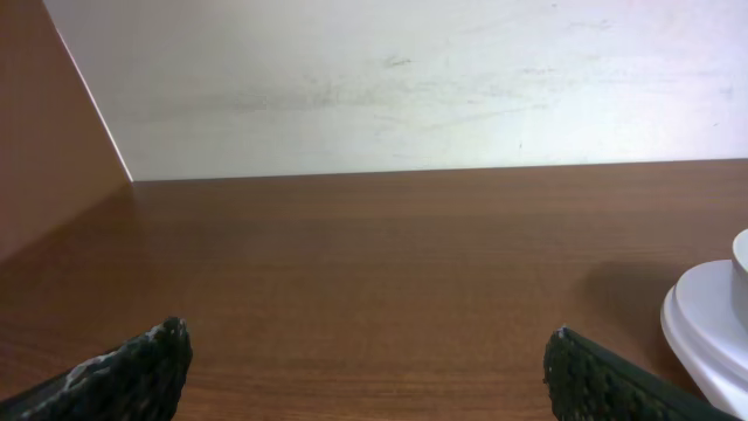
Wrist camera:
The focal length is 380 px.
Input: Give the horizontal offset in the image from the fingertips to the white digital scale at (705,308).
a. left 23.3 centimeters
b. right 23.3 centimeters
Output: b. right 23.3 centimeters
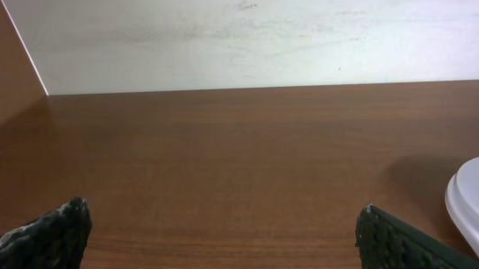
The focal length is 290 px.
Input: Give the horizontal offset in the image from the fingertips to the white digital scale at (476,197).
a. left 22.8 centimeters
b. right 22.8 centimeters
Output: b. right 22.8 centimeters
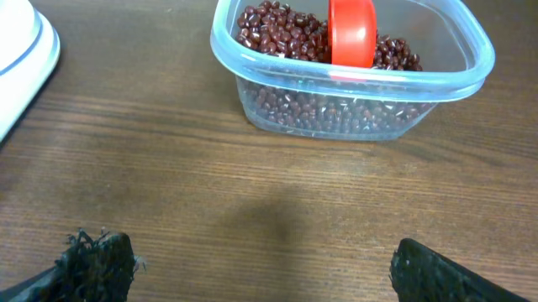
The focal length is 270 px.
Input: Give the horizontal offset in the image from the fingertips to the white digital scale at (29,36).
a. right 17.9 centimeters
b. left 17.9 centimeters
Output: b. left 17.9 centimeters
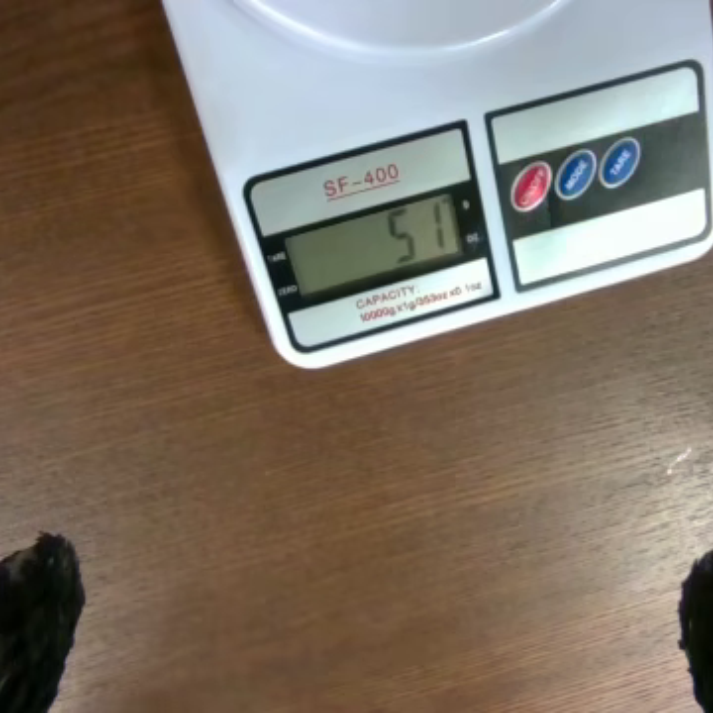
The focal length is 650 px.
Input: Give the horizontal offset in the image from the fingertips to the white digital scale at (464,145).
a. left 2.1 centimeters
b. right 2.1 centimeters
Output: b. right 2.1 centimeters
